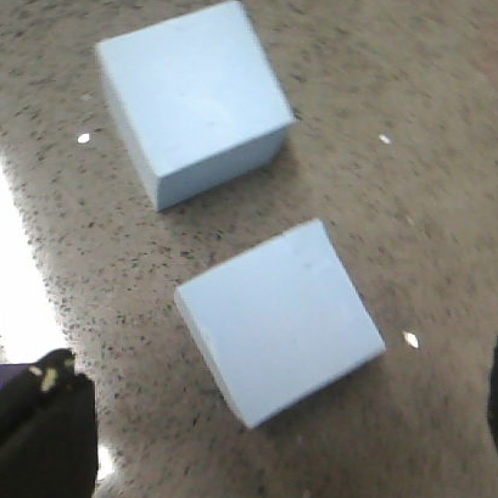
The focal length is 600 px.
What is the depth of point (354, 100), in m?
0.312
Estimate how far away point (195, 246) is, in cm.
28.1
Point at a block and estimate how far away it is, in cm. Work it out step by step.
Pixel: (278, 322)
Endpoints: (244, 253), (314, 390)
Span in pixels = √((314 - 244)² + (390 - 253)²) = 154 px
Physical span ≈ 5.6 cm
Depth = focal length · physical span / span in pixels = 600 · 5.6 / 154 = 21.8 cm
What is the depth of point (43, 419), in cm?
9.5
